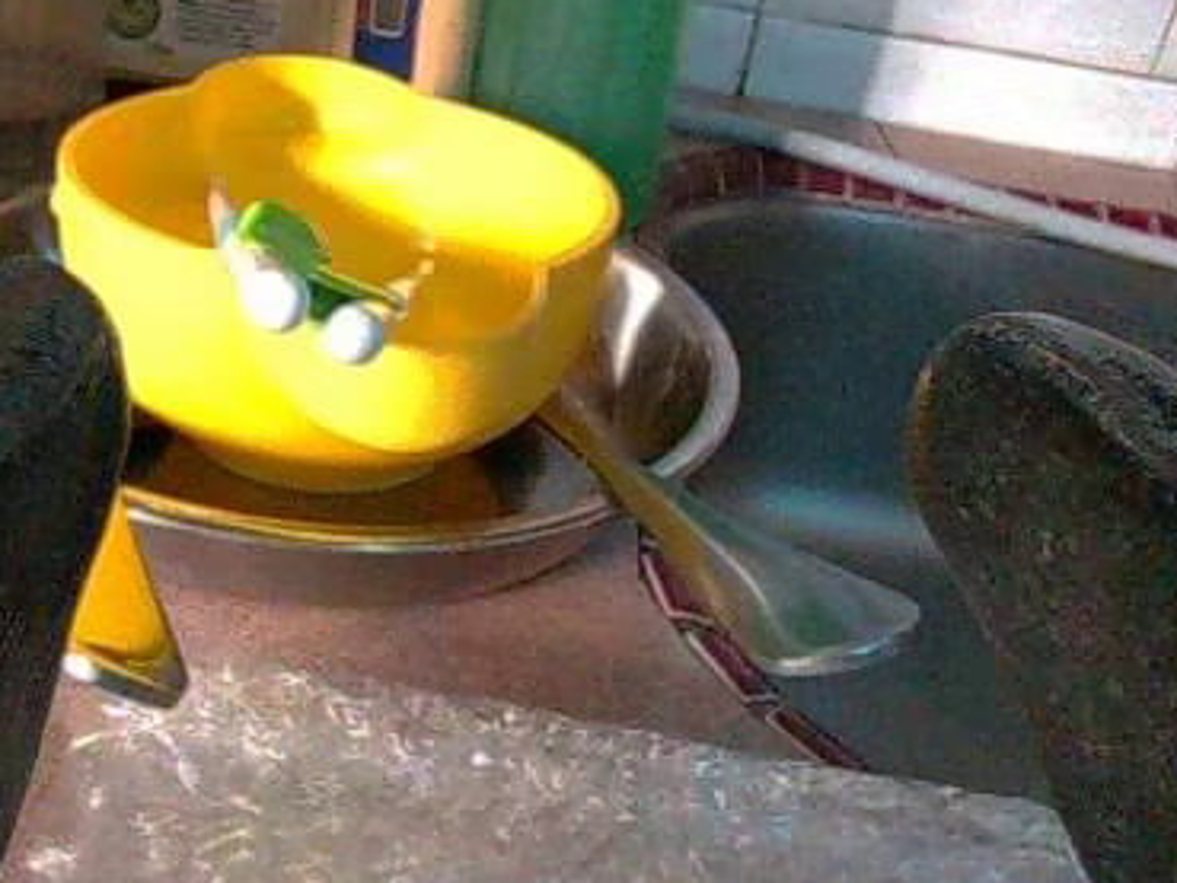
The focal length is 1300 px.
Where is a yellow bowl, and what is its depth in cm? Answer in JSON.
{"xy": [403, 173], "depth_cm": 30.8}
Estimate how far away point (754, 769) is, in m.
0.181
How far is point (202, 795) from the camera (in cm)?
16.7
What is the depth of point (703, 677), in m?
0.224
